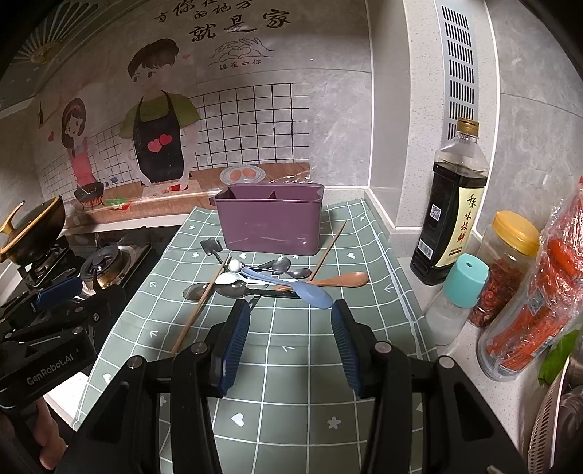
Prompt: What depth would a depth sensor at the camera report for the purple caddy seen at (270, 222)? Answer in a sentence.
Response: The camera is separated from the purple caddy seen at (270, 222) by 376 mm.

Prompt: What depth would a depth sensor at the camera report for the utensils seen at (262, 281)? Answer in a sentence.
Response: The estimated depth of the utensils seen at (262, 281) from the camera is 354 mm.

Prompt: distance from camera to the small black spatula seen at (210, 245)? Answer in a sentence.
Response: Relative to the camera, the small black spatula seen at (210, 245) sits at a depth of 429 mm.

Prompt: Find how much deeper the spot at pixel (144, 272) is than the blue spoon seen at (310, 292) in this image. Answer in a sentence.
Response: The distance from the camera to the spot at pixel (144, 272) exceeds that to the blue spoon seen at (310, 292) by 65 mm.

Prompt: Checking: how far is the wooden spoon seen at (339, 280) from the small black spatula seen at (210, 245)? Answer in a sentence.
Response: Measured point to point, the wooden spoon seen at (339, 280) and the small black spatula seen at (210, 245) are 257 mm apart.

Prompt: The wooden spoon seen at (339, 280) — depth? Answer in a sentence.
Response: The estimated depth of the wooden spoon seen at (339, 280) from the camera is 341 mm.

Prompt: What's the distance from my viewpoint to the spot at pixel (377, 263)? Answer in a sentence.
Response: From where the picture was taken, the spot at pixel (377, 263) is about 364 mm away.

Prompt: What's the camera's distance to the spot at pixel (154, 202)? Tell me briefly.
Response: The spot at pixel (154, 202) sits 563 mm from the camera.

